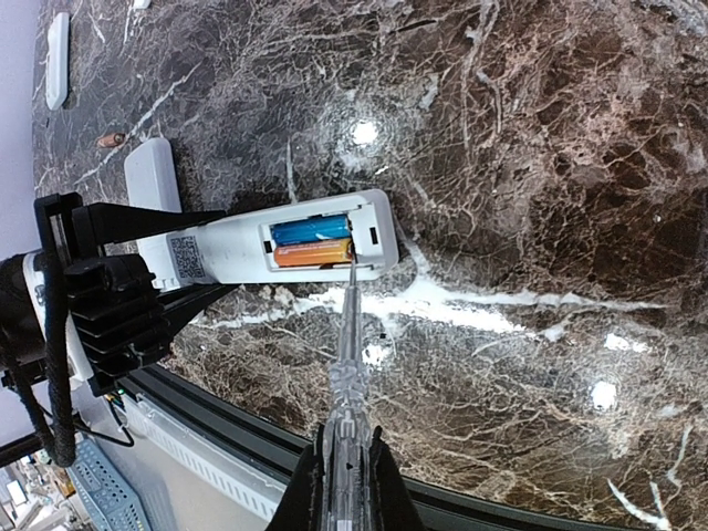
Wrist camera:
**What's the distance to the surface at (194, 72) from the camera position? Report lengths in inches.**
Approximately 8 in

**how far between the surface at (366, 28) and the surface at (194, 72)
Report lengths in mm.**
Approximately 128 mm

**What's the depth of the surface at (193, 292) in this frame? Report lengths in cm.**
Approximately 20 cm

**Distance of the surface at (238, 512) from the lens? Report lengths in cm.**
Approximately 31 cm

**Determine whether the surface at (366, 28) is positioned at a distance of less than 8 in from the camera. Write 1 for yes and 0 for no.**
1

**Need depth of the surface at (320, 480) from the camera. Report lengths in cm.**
Approximately 7 cm

